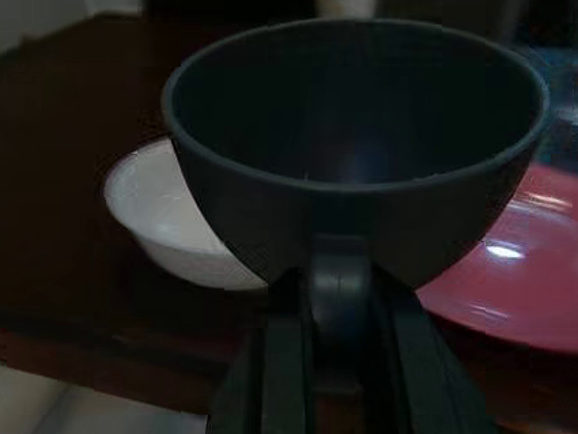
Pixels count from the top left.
Range to the surface at (x=465, y=46)? A rough figure will do.
Answer: 6 inches.
How far apart are the surface at (x=333, y=301) and the surface at (x=265, y=422) in real space, point to point? A rough figure will do.
Answer: 1 inch.
Quick one: the surface at (x=472, y=196) nearer the lens than the surface at (x=551, y=187)?
Answer: Yes.
distance from camera to the surface at (x=265, y=422)? A rough figure will do.
Answer: 3 inches.
Taking depth into account, what's the distance between the surface at (x=546, y=248) and the surface at (x=180, y=263)? A rough figure will do.
Answer: 8 inches.
What's the distance between the surface at (x=472, y=196) and the surface at (x=551, y=187)? A rough figure will do.
Answer: 11 inches.
Can you tell if the surface at (x=180, y=263) is more than 15 inches away from the camera?
Answer: No.
Is it the case that the surface at (x=546, y=248) lies farther from the camera than the surface at (x=333, y=301)?
Answer: Yes.
